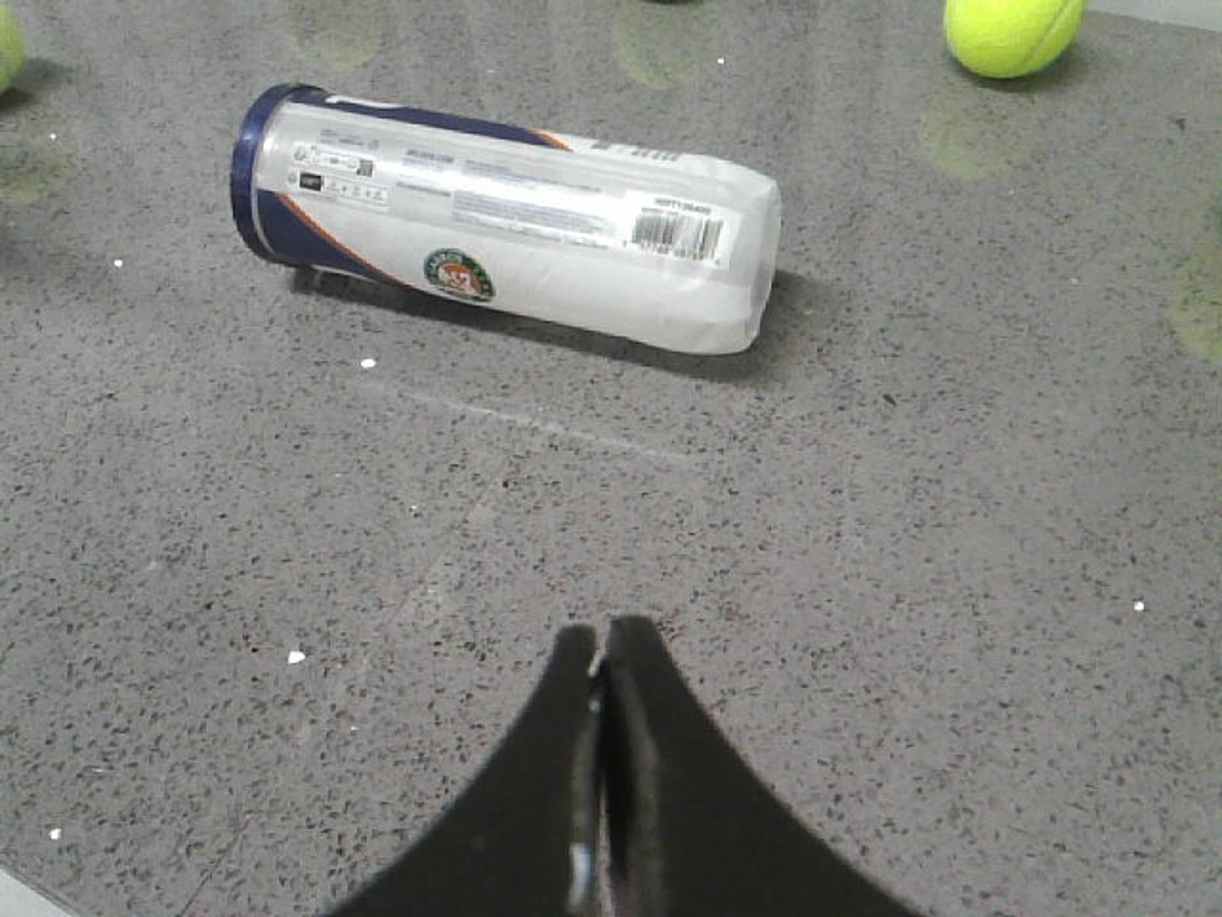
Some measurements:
required jaw opening for the can near (x=625, y=239) ... 7.0 cm.
the can near (x=625, y=239) longest dimension ... 22.0 cm.
